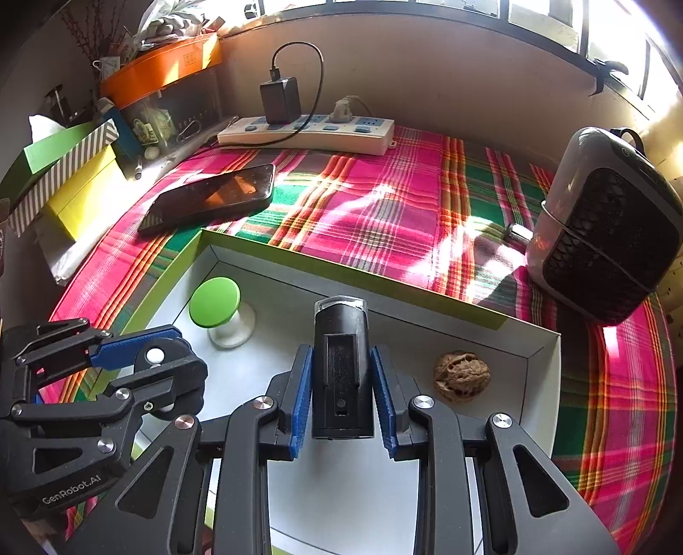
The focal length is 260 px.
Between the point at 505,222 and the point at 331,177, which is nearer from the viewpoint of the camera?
the point at 505,222

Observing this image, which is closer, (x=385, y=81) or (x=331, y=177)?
(x=331, y=177)

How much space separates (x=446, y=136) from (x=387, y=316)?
363mm

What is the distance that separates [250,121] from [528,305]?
0.433 m

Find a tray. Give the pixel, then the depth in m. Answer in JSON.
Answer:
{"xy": [541, 363], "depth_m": 0.114}

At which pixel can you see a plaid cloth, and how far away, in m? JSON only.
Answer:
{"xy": [383, 205], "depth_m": 0.224}

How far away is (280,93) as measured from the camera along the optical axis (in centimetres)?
26.9

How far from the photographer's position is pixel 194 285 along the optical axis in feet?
0.576

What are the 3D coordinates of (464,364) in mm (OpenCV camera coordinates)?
(60, 37, 112)

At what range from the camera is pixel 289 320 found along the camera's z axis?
16.1cm

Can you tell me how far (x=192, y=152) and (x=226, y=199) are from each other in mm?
269

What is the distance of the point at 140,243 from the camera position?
224 mm

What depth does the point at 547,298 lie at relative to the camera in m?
0.157

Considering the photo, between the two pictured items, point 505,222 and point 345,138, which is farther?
point 345,138

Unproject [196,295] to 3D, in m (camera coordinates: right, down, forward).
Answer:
(-0.085, 0.005, 0.140)

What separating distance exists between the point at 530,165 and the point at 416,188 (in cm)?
23.3

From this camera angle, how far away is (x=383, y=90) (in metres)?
0.340

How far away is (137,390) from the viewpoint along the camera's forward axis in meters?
0.084

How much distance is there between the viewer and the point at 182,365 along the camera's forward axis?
0.344 feet
